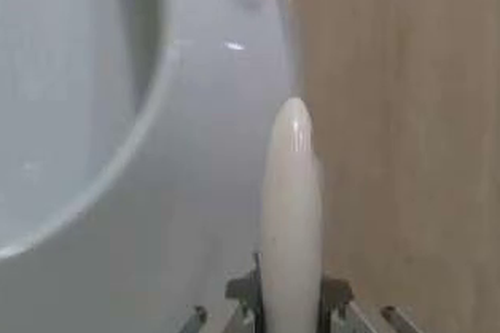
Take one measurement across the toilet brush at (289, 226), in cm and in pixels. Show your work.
Physical size ~ 2.0 cm
Edges: (261, 226), (322, 226)
Size in the image = 322 - 261 = 61 px
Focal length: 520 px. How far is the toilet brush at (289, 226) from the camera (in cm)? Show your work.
Depth = focal length * physical size / size in the image = 520 * 2.0 / 61 = 17.0 cm
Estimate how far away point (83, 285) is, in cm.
22.5
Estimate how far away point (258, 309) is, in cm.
16.7
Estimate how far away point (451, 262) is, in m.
0.563
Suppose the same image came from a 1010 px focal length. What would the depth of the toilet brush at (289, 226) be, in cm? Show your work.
Depth = focal length * physical size / size in the image = 1010 * 2.0 / 61 = 33.1 cm
